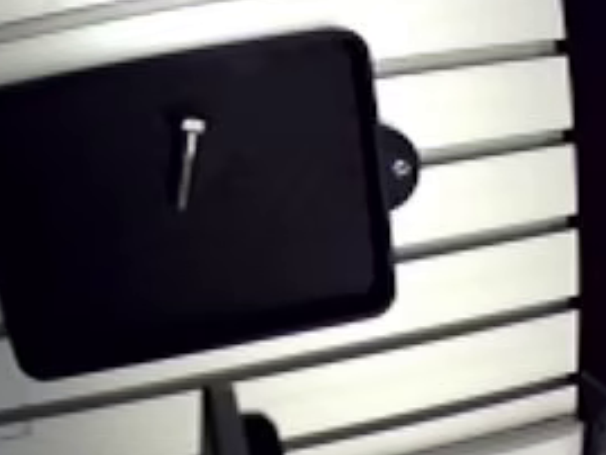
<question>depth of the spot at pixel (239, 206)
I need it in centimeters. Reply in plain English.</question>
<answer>The depth of the spot at pixel (239, 206) is 43.5 cm.</answer>
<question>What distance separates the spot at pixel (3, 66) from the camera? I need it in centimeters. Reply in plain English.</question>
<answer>The camera sees the spot at pixel (3, 66) at a depth of 39.6 cm.</answer>
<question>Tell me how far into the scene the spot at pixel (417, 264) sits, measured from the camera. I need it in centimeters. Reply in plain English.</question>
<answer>The spot at pixel (417, 264) is at a depth of 47.2 cm.</answer>
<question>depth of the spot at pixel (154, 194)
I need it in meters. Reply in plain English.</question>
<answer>Looking through the camera, the spot at pixel (154, 194) is about 0.423 m away.</answer>
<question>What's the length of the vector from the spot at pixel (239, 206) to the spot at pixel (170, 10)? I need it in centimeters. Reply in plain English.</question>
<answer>The spot at pixel (170, 10) lies at a distance from the spot at pixel (239, 206) of about 10.4 cm.</answer>
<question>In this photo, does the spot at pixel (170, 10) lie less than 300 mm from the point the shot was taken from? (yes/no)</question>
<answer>No.</answer>
